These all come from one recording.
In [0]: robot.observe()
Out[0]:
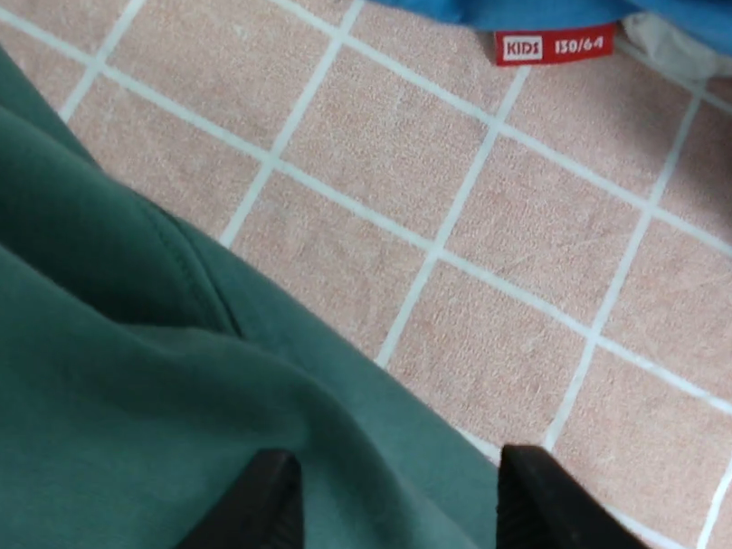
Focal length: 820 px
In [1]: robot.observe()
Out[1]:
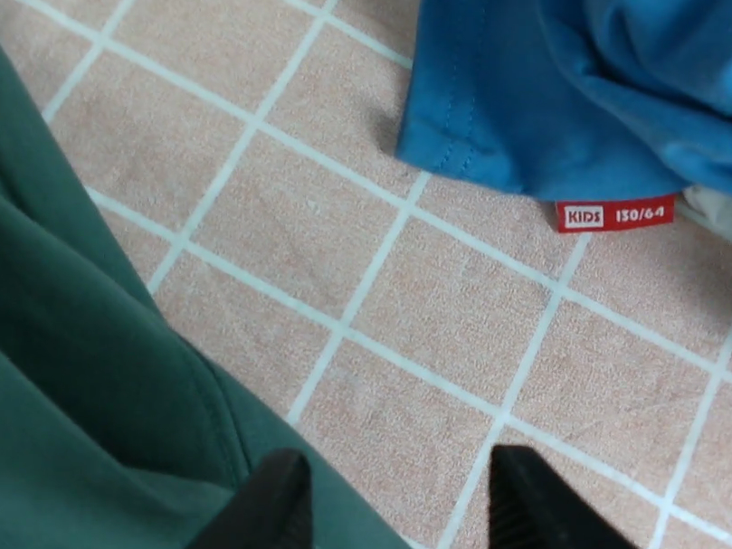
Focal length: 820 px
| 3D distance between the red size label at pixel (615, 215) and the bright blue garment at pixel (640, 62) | 0.059 m. |
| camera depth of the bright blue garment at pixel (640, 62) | 0.166 m. |
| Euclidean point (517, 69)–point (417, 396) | 0.087 m. |
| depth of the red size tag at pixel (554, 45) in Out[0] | 0.213 m. |
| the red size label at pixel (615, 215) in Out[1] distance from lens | 0.218 m. |
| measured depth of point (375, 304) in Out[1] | 0.214 m. |
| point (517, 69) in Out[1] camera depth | 0.209 m. |
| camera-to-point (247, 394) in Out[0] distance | 0.168 m. |
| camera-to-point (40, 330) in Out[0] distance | 0.164 m. |
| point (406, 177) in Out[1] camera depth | 0.226 m. |
